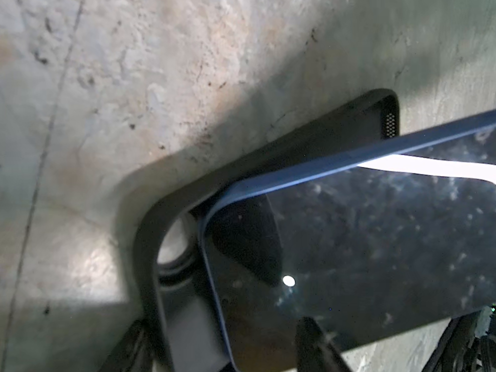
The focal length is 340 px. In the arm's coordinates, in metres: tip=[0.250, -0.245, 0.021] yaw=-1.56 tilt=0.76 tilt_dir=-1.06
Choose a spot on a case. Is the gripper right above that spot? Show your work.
Case: pixel (165, 330)
Where the gripper would land: (194, 314)
Error right in the image ≈ -0.013 m
Error up in the image ≈ 0.004 m
Image right, in the arm's axes = (cos(yaw), sin(yaw)) = (cos(-1.56), sin(-1.56)) = (0.011, -1.000)
Image up, in the arm's axes = (-sin(yaw), cos(yaw)) = (1.000, 0.011)
Move = error right · image right + error up · image up = -0.013 · (0.011, -1.000) + 0.004 · (1.000, 0.011) = (0.004, 0.013) m
Target = tip + move = (0.250, -0.245) + (0.004, 0.013) = (0.254, -0.232) m
Length of the move = √(0.004² + 0.013²) = 0.014 m
Lined up (within 0.02 m)? 0.014 < 0.02, so yes
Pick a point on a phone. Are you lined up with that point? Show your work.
Phone: pixel (398, 237)
Where the gripper would land: (194, 314)
Error right in the image ≈ 0.050 m
Error up in the image ≈ 0.021 m
Image right, in the arm's axes = (cos(yaw), sin(yaw)) = (cos(-1.56), sin(-1.56)) = (0.011, -1.000)
Image up, in the arm's axes = (-sin(yaw), cos(yaw)) = (1.000, 0.011)
Move = error right · image right + error up · image up = 0.050 · (0.011, -1.000) + 0.021 · (1.000, 0.011) = (0.022, -0.050) m
Target = tip + move = (0.250, -0.245) + (0.022, -0.050) = (0.272, -0.295) m
Length of the move = √(0.022² + (-0.050)²) = 0.055 m
Lined up (within 0.02 m)? 0.055 ≥ 0.02, so no
